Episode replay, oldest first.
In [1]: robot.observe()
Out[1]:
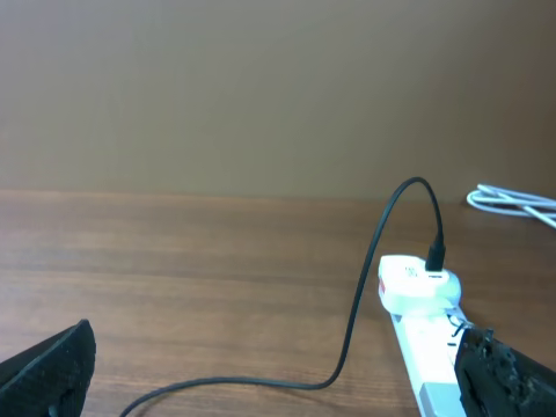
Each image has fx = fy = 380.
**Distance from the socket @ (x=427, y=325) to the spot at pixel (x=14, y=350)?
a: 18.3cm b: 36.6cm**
b

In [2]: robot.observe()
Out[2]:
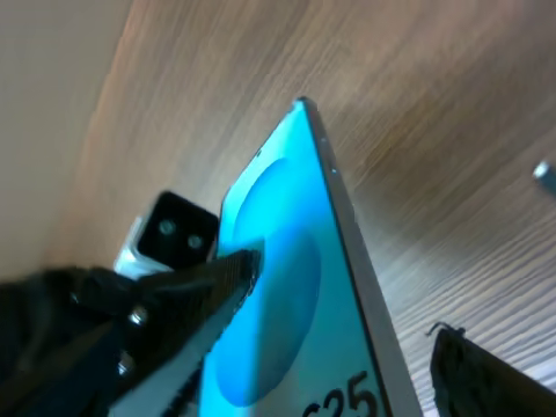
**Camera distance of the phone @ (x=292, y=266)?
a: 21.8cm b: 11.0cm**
b

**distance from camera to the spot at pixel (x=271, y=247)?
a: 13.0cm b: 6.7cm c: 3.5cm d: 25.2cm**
a

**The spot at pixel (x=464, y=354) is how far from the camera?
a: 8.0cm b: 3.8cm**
a

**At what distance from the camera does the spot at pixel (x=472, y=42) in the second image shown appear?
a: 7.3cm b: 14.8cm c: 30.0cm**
c

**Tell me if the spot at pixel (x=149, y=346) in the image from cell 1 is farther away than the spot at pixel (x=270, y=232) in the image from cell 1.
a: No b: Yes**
a

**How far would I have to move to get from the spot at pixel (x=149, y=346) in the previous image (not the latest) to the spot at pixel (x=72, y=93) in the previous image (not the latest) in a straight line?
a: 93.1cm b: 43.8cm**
b

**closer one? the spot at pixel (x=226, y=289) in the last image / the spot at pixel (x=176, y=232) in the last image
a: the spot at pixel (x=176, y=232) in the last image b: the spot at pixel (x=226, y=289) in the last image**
b

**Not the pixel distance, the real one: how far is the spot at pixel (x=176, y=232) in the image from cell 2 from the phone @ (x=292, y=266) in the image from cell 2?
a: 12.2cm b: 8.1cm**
a

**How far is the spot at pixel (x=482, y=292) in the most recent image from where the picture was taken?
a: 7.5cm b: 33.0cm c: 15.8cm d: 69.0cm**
b

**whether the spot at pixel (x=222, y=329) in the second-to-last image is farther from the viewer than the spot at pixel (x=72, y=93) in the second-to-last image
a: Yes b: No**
b

